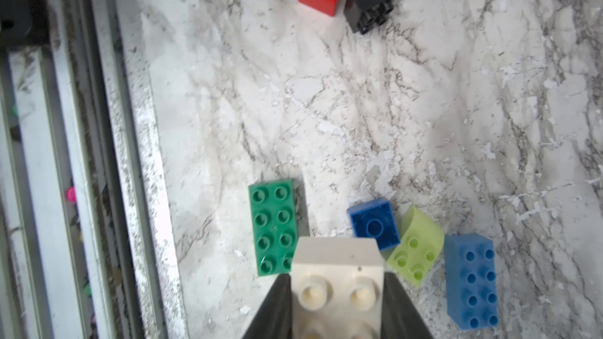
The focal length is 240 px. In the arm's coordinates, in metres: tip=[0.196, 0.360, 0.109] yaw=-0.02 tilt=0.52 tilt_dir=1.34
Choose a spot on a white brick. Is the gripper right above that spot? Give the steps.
White brick: pixel (338, 295)
Where the gripper would land: (331, 289)
Error right in the picture ≈ 0.001 m
Error up in the picture ≈ 0.006 m (measured parallel to the ground, though from here the point appears below the landing spot)
Picture right, in the arm's axes = (cos(yaw), sin(yaw)) = (cos(-0.02), sin(-0.02)) = (1.000, -0.020)
Picture up, in the arm's axes = (-sin(yaw), cos(yaw)) = (0.020, 1.000)
Move = error right × picture right + error up × picture up = 0.001 × (1.000, -0.020) + 0.006 × (0.020, 1.000) = (0.001, 0.006) m
Target = tip + move = (0.196, 0.360) + (0.001, 0.006) = (0.197, 0.366) m
Length of the move = √(0.001² + 0.006²) = 0.006 m
Lined up (within 0.02 m)? 0.006 < 0.02, so yes
